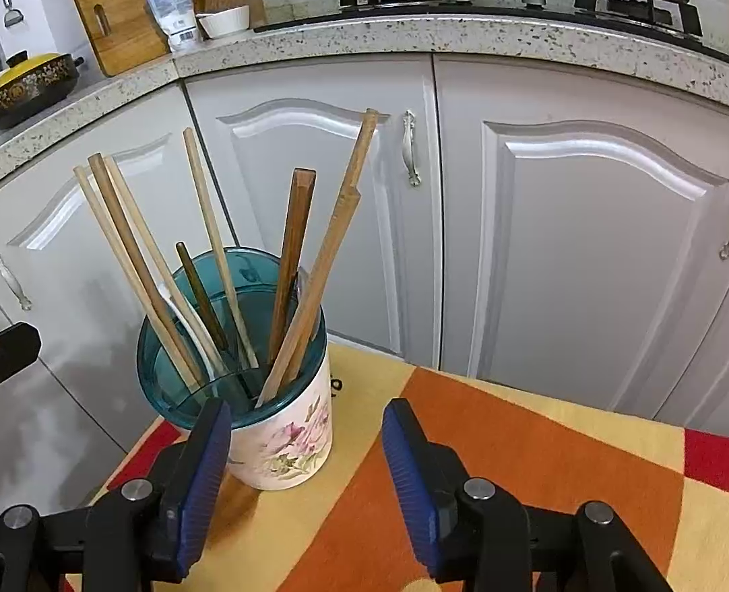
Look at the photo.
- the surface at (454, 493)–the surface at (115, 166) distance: 9.9 in.
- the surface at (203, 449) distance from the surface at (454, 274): 23.3 in.
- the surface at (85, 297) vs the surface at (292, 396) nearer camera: The surface at (292, 396).
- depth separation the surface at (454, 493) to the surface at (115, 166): 5.3 in.
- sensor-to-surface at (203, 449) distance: 3.6 in.
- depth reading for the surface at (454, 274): 25.6 in.
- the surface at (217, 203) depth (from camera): 31.1 in.
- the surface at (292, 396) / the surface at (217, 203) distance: 26.5 in.
